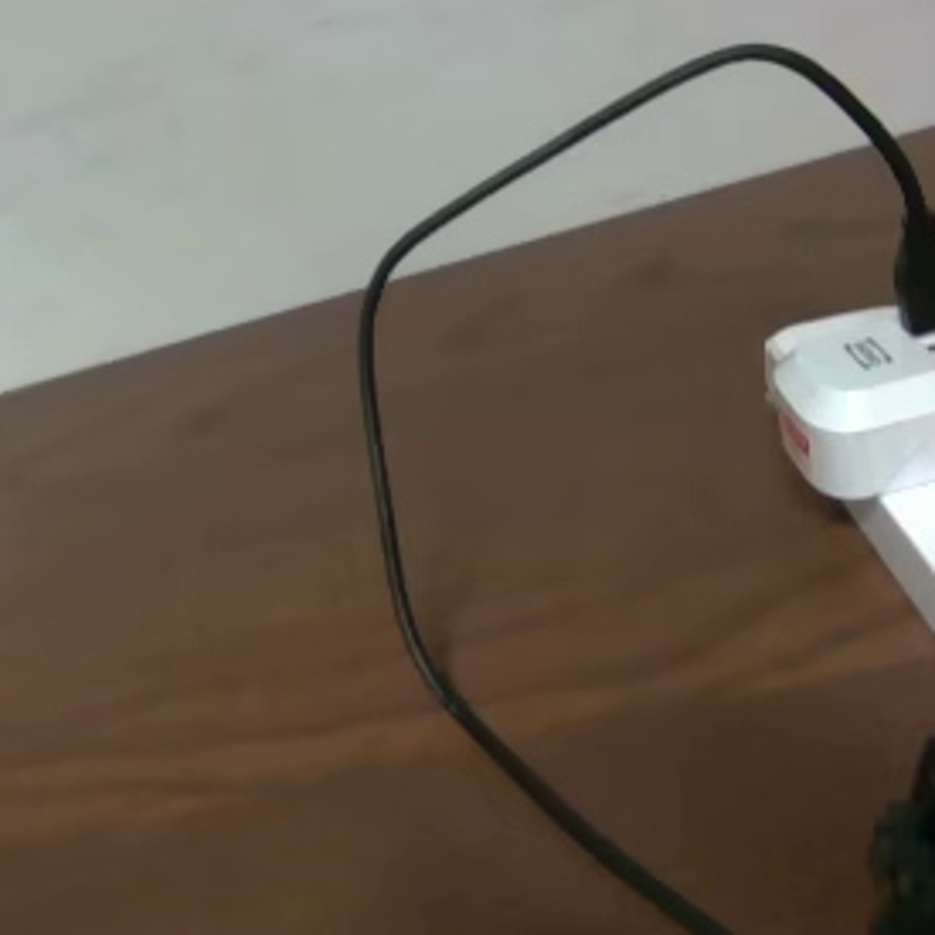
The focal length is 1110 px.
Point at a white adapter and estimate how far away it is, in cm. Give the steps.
Position in the image: (899, 406)
Opposite edges: (892, 312), (933, 477)
Size in the image = √((933 - 892)² + (477 - 312)²) = 170 px
Real size ≈ 5.0 cm
Depth = focal length × real size / size in the image = 1110 × 5.0 / 170 = 32.6 cm
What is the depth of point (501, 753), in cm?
30.7
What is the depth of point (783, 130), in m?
0.57
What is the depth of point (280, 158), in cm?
56.6
